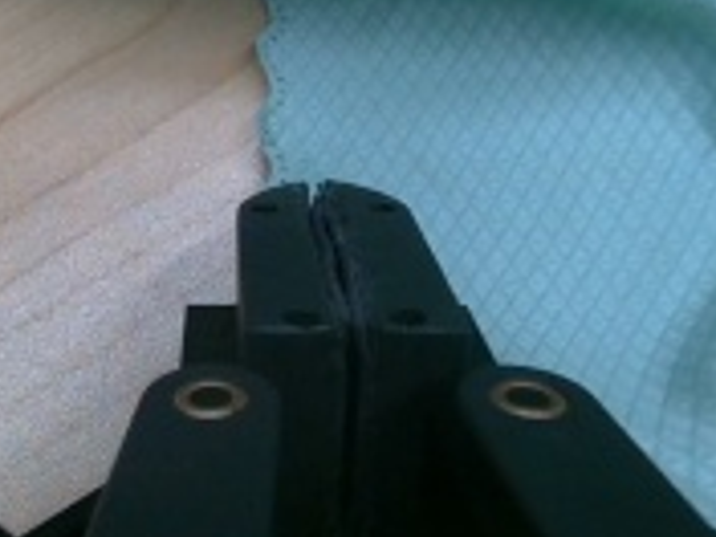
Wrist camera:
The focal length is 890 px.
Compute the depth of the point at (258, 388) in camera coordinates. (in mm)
73 millimetres
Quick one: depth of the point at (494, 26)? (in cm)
12.0 centimetres
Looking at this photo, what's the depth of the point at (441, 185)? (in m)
0.107 metres
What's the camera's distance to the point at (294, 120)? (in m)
0.116 metres
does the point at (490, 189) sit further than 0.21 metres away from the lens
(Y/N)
N
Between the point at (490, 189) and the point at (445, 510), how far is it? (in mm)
43 millimetres
